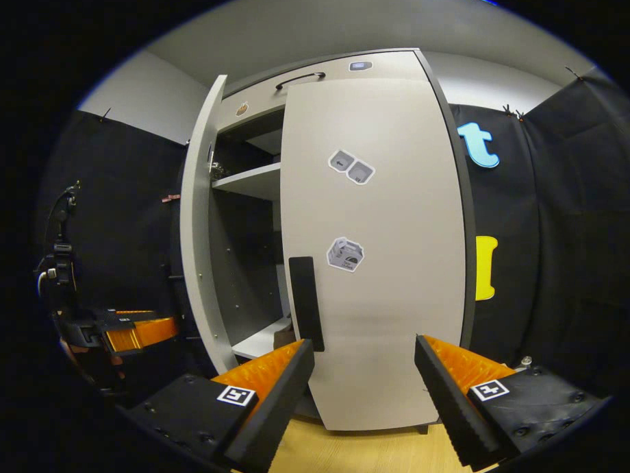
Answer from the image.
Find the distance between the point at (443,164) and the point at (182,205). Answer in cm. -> 46.2 cm
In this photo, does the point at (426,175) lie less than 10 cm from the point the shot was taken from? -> no
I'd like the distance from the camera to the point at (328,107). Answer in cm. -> 31.2 cm
